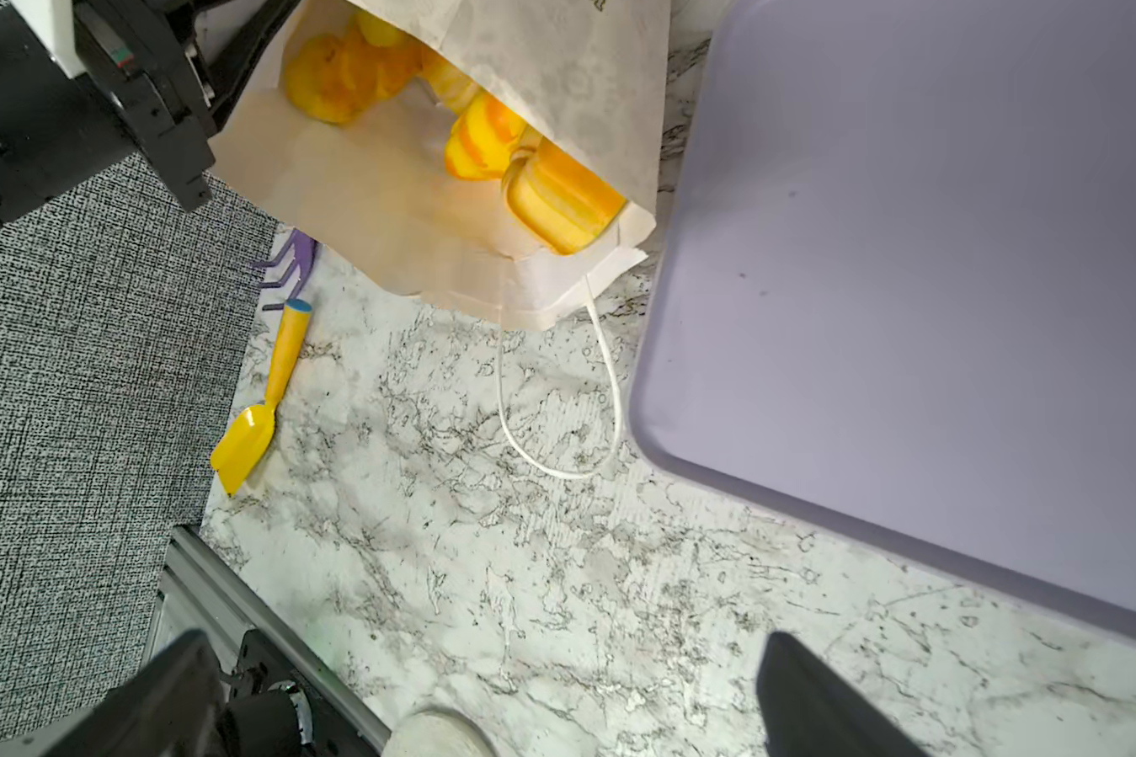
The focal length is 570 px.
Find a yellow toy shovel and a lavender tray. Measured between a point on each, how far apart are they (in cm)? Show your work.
Yellow toy shovel: pixel (262, 416), depth ≈ 57.6 cm
Lavender tray: pixel (1019, 210), depth ≈ 23.7 cm
Offset in the image plane ≈ 47.0 cm
Depth offset = 57.6 - 23.7 = 33.9 cm
Total distance = sqrt(offset in the image plane^2 + depth offset^2) = sqrt(47.0^2 + 33.9^2) = 58.0 cm
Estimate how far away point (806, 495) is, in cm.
26.9
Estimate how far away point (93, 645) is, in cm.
63.7
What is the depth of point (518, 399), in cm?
39.0
